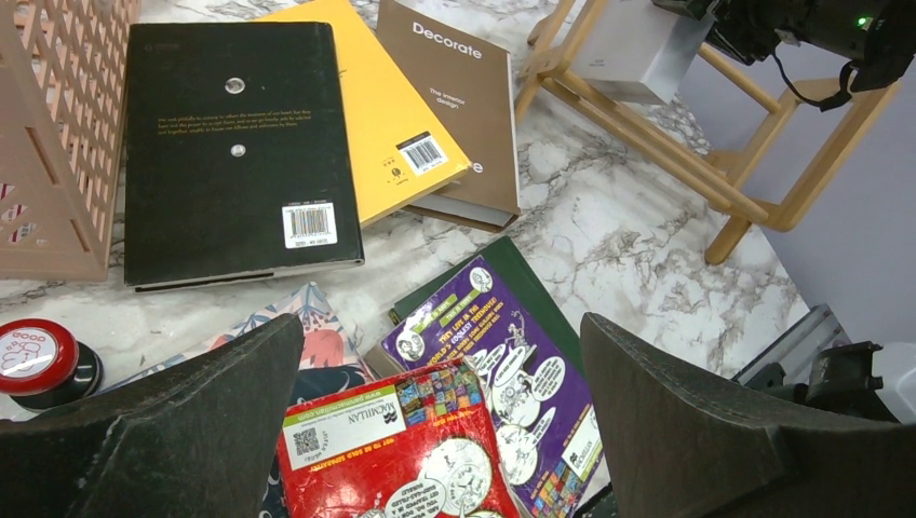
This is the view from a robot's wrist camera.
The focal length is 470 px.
Prompt: Sweeping a ruler's edge bottom-to-top across the picture, which object does it meet first, the black book at (240,209) or the red cartoon-cover book at (389,455)? Answer in JSON.
Response: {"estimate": "the red cartoon-cover book"}

Prompt: If the black book at (240,209) is nudged a bit to the left in the camera view, does the horizontal gap between it and the yellow book at (408,159) shrink? Answer in JSON.
Response: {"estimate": "no"}

Prompt: Should the operator aim the camera further left or right to push the black book at (240,209) out of the frame sooner? Answer in JSON.
Response: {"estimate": "right"}

Prompt: Scanning the photo bottom row first and moving up, which gets encountered earlier, the red cartoon-cover book at (389,455) or the yellow book at (408,159)? Answer in JSON.
Response: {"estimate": "the red cartoon-cover book"}

